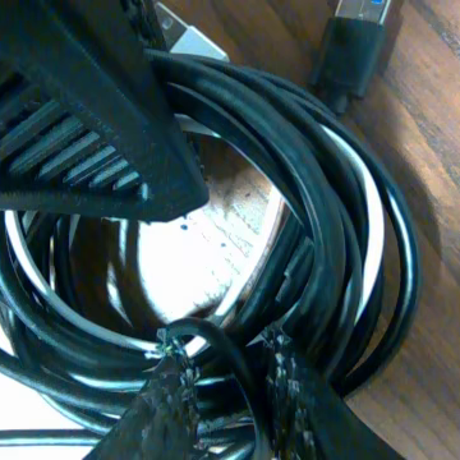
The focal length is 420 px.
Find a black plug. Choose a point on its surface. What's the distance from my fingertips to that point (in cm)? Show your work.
Where the fingertips would meet: at (218, 380), depth ≈ 9.5 cm
Black plug: at (353, 40), depth ≈ 10.2 cm
Ahead = object depth − fingertip depth = 10.2 − 9.5 = 0.7 cm
Right of the fingertips ≈ 3.3 cm
Down from the fingertips ≈ -8.1 cm
Straight-line distance = √(ahead² + right² + down²) = √(0.7² + 3.3² + (-8.1)²) = 8.8 cm
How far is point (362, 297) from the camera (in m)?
0.09
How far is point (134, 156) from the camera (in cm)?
6.6
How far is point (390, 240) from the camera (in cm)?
10.6
